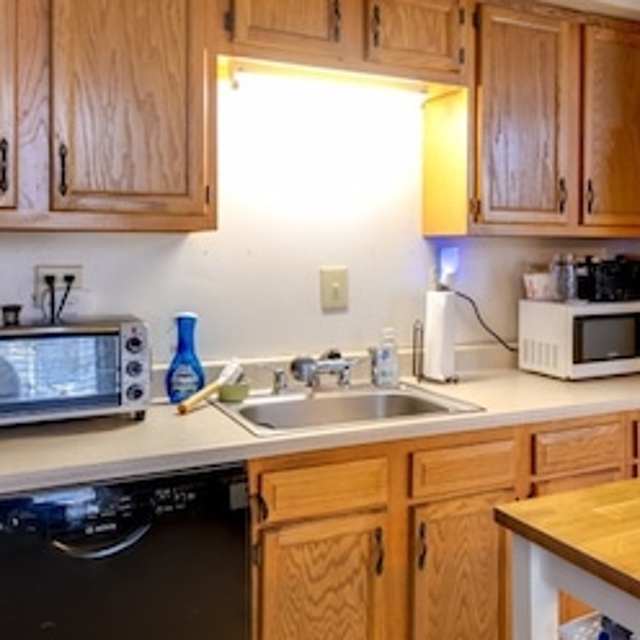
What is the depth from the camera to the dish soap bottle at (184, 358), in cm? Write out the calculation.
Opposite edges: (184, 312), (184, 401)
Physical size parallel to the image plane ~ 25.5 cm
Size in the image = 401 - 312 = 89 px
Focal length ~ 760 px
Depth = focal length * physical size / size in the image = 760 * 25.5 / 89 = 217.8 cm
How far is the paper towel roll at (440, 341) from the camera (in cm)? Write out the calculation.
Opposite edges: (441, 289), (438, 382)
Physical size parallel to the image plane ~ 31.4 cm
Size in the image = sqrt((441 - 438)**2 + (382 - 289)**2) = 93 px
Depth = focal length * physical size / size in the image = 760 * 31.4 / 93 = 256.6 cm
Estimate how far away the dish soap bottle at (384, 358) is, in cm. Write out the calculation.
Opposite edges: (384, 329), (386, 388)
Physical size parallel to the image plane ~ 19.6 cm
Size in the image = sqrt((386 - 384)**2 + (388 - 329)**2) = 59 px
Depth = focal length * physical size / size in the image = 760 * 19.6 / 59 = 252.5 cm
